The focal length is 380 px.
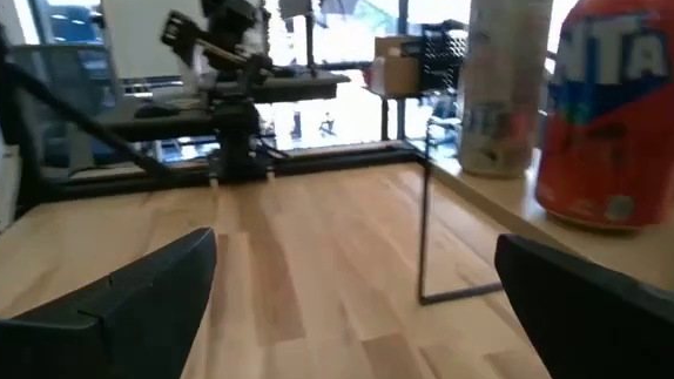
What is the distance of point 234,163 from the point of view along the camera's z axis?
0.736m

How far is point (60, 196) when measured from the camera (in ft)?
2.215

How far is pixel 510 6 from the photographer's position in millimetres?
254

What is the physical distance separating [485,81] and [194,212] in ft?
1.599

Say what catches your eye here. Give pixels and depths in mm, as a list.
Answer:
- orange Fanta can (614, 112): 184 mm

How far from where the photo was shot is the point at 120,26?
2.965 meters

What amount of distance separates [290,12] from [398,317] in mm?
1314

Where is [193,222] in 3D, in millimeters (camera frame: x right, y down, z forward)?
(-219, 50, 574)

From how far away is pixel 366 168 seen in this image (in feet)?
2.594

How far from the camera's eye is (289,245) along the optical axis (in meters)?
0.497

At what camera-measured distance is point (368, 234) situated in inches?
20.59

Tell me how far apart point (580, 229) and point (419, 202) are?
405 millimetres

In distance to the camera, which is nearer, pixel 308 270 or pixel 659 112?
pixel 659 112

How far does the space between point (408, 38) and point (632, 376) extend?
8.417 feet

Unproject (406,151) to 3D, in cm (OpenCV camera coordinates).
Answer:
(15.4, -8.3, 84.5)

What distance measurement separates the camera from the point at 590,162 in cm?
19.7

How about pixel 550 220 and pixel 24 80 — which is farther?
pixel 24 80

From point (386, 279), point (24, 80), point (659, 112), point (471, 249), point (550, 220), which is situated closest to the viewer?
point (659, 112)
